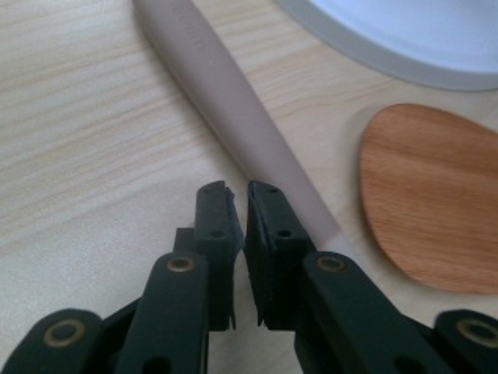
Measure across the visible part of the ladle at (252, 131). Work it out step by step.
Physical size ≈ 2.0 cm
Opposite edges: (226, 151), (271, 119)
Apparent size = √((271 − 226)² + (151 − 119)²) = 55 px
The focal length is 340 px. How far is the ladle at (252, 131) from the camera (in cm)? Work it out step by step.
Distance from the camera = focal length × physical size ÷ apparent size = 340 × 2.0 ÷ 55 = 12.4 cm
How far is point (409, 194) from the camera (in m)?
0.128
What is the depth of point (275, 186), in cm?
9.7
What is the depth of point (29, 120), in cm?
12.0
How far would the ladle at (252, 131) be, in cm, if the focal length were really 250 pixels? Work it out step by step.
Distance from the camera = focal length × physical size ÷ apparent size = 250 × 2.0 ÷ 55 = 9.1 cm
